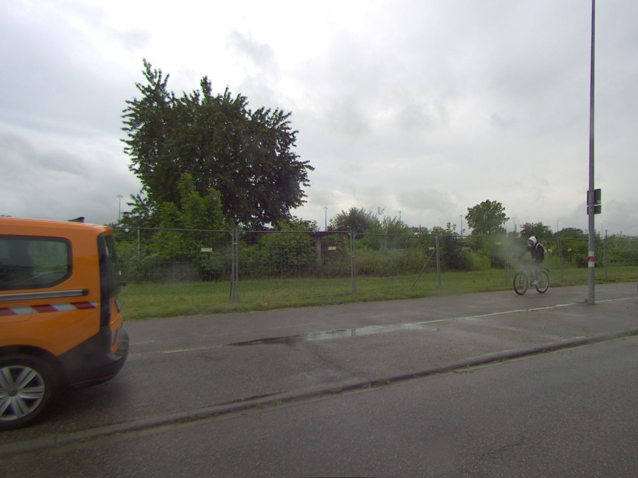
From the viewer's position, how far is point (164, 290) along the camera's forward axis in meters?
12.7

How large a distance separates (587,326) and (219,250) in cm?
1409

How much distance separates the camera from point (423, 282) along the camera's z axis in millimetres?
13705

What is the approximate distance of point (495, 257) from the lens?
26841 mm

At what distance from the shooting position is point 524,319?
764 centimetres

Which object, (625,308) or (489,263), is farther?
(489,263)

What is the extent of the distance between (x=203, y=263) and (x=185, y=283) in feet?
5.39

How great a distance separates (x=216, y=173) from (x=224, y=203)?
199 inches

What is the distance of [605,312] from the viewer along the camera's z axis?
833cm

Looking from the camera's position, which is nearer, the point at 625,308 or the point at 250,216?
the point at 625,308

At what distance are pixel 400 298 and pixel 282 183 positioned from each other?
69.5ft

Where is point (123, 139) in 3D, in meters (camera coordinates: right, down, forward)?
(-12.28, -6.03, 25.66)

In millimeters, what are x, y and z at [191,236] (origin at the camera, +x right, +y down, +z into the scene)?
(-5577, -80, 17637)

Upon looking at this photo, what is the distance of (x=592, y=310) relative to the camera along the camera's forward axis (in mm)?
8683

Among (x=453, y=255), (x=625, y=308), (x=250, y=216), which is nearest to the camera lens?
(x=625, y=308)

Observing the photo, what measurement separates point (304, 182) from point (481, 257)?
13013 mm

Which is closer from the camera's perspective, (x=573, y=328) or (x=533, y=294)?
(x=573, y=328)

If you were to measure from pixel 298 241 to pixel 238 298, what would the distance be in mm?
9653

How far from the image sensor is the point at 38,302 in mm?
3581

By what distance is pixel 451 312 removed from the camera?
27.7 ft

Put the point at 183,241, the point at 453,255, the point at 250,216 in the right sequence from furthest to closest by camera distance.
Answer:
the point at 250,216, the point at 453,255, the point at 183,241

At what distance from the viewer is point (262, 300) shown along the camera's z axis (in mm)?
9718

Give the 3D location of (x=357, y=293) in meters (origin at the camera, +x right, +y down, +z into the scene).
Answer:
(1.07, 1.48, 10.96)
